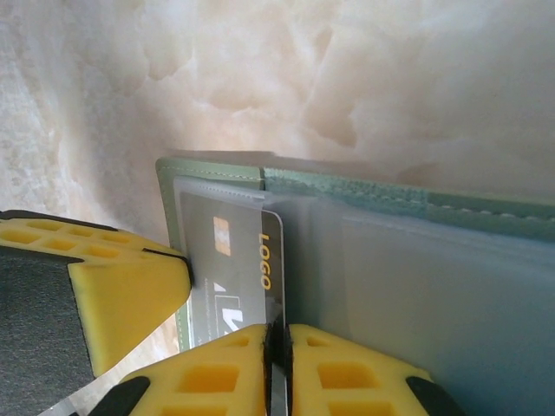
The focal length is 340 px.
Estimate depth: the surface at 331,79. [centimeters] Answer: The camera is 7.4 cm from the surface at 331,79.
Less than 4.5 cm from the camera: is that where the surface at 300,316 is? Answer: no
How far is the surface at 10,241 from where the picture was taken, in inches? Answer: The depth is 4.1 in.
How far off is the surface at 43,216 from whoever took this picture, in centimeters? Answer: Looks like 13.2 cm.
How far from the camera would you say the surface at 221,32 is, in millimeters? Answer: It's 93 mm away.
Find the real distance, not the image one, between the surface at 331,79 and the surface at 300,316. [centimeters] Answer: Around 6.0 cm.
